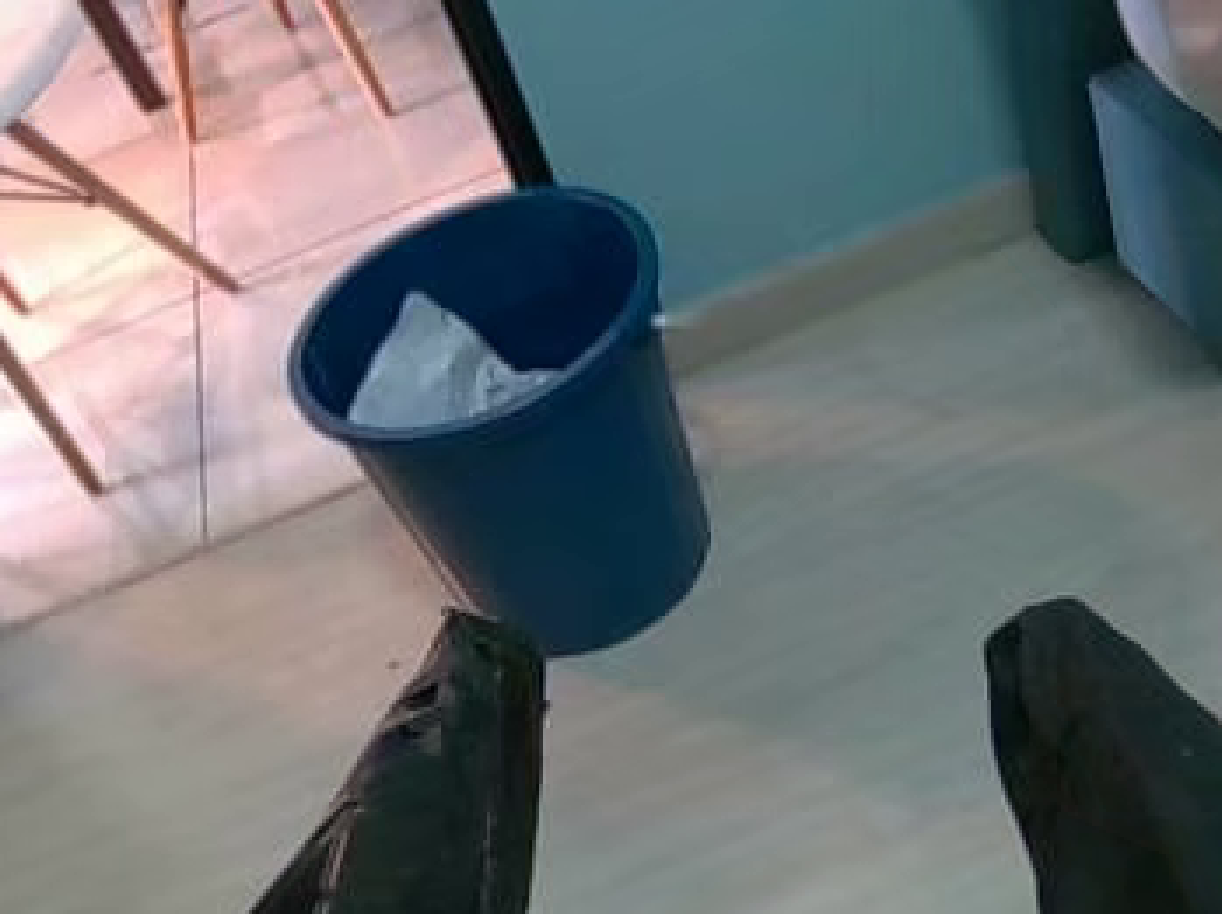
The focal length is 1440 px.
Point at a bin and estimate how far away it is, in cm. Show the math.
Pixel: (551, 506)
Endpoints: (358, 458), (671, 399)
Size in the image = sqrt((671 - 358)**2 + (458 - 399)**2) = 319 px
Physical size ~ 22.9 cm
Depth = focal length * physical size / size in the image = 1440 * 22.9 / 319 = 103.4 cm
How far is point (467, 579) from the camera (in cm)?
108.2
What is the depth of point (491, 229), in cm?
113.4
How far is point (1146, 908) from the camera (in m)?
0.078
